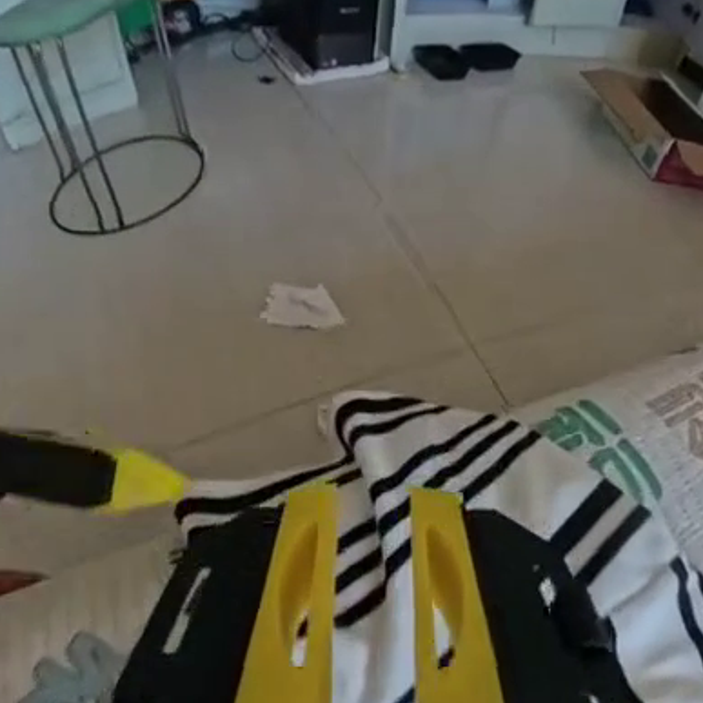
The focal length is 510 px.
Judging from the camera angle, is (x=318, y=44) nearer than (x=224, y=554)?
No

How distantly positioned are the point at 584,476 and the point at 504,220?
1.08 m

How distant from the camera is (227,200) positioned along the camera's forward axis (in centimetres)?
128.3

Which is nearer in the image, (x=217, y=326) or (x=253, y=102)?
(x=217, y=326)

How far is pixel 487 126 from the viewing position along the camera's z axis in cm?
156.9

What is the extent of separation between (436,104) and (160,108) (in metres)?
0.89

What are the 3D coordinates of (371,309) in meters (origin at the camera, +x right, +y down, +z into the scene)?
(0.039, -0.085, 1.053)

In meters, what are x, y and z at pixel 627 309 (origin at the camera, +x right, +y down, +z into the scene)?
(0.625, -0.124, 1.098)

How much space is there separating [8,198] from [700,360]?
1.70 metres

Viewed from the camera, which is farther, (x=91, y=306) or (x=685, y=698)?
(x=91, y=306)

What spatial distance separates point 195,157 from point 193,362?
74.7cm

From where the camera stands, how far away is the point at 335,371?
95.5cm

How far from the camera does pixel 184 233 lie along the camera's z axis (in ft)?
3.96

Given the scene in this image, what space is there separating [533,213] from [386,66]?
2.969 feet

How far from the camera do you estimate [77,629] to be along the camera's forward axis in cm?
22.7

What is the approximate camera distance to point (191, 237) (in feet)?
3.92

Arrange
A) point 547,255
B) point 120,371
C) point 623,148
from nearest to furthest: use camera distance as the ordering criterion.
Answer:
point 120,371 < point 547,255 < point 623,148

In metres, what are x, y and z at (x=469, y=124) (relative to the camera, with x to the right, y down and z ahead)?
(0.354, -0.728, 1.566)

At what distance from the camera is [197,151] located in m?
1.44

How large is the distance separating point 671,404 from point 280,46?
200.2 cm

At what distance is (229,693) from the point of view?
0.202 ft

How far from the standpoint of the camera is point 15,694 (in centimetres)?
19.3

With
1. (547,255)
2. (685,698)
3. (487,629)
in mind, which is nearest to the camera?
(487,629)
